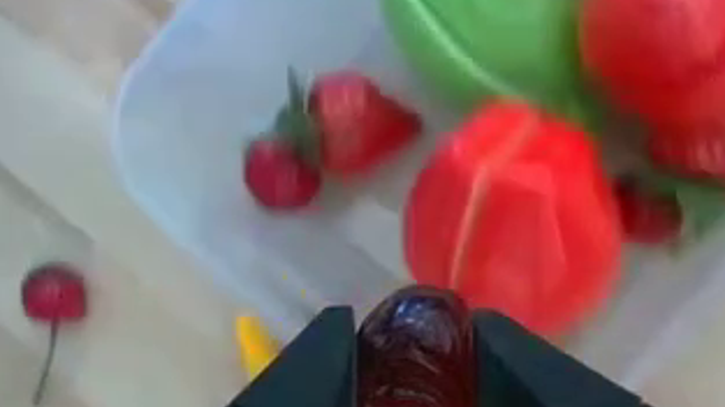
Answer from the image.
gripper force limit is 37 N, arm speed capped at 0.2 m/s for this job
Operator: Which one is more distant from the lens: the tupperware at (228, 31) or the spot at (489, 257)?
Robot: the tupperware at (228, 31)
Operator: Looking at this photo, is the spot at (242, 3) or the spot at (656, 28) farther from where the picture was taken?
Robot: the spot at (242, 3)
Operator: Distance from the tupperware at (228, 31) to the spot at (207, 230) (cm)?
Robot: 7.2cm
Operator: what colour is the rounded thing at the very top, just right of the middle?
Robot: bright green
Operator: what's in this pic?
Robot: A blurry wrist-camera view of a translucent white container with fruit-like items in it, with a dark gripper at the bottom edge.
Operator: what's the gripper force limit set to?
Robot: The gripper force limit is 37 N.
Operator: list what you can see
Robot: translucent bin, strawberry, cherries, red and green rounded items, small yellow piece, gripper
